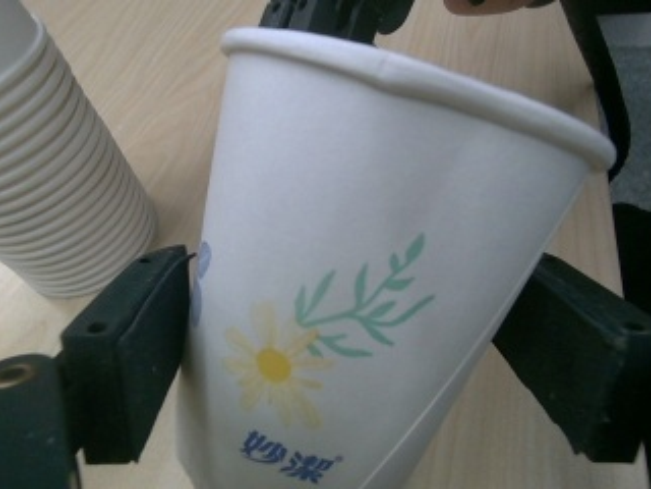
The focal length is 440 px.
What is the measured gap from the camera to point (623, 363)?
6.5 centimetres

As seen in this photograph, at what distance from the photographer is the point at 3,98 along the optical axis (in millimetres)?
134

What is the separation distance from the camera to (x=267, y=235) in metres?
0.062

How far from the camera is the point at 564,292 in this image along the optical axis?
0.077 meters

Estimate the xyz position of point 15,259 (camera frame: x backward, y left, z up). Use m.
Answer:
(-0.179, 0.132, -0.007)

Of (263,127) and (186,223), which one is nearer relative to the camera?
(263,127)

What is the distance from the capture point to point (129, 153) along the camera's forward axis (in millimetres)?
263

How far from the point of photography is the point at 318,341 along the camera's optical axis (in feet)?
0.211

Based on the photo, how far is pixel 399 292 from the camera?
2.41 inches

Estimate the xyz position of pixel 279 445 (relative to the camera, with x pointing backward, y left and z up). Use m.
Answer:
(-0.071, 0.008, -0.033)

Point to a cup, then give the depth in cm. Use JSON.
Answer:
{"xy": [1, 174], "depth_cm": 14.5}

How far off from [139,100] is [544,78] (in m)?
0.258

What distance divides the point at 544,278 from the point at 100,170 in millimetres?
167

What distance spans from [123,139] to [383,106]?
10.35 inches

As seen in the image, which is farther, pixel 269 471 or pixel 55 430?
pixel 269 471

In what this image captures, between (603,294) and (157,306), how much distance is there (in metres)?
0.076

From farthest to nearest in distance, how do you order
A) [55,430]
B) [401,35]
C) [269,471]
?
[401,35]
[269,471]
[55,430]

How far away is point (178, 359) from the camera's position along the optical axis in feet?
0.276
